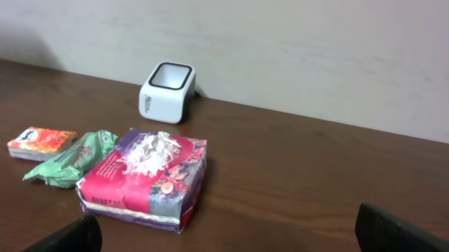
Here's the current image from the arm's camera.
Q1. I need to center on the pink box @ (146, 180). Shift left or right?
(A) left (B) right
A1. A

Q2. The pink box: how far in front of the fingers, along the direction the hand points?
(A) 1 inch (B) 6 inches (C) 2 inches (D) 3 inches
A2. B

